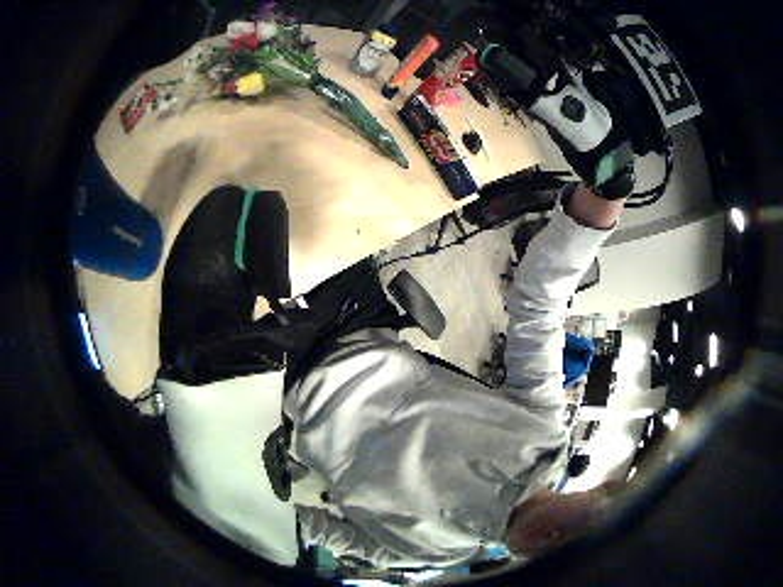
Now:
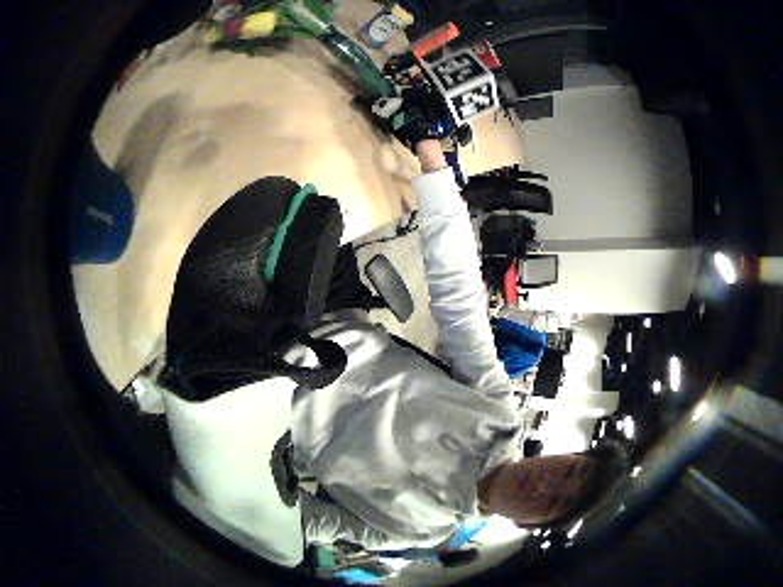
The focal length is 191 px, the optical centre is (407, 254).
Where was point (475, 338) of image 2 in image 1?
moved
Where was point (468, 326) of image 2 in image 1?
moved
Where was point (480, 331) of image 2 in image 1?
moved
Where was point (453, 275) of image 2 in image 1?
moved
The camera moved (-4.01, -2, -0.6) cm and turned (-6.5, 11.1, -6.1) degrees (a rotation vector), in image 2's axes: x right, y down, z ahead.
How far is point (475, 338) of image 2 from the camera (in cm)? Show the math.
In image 1: it moved, so can't triangulate
Estimated depth: about 36.8 cm
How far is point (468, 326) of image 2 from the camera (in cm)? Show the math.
In image 1: it moved, so can't triangulate
Estimated depth: about 37.4 cm
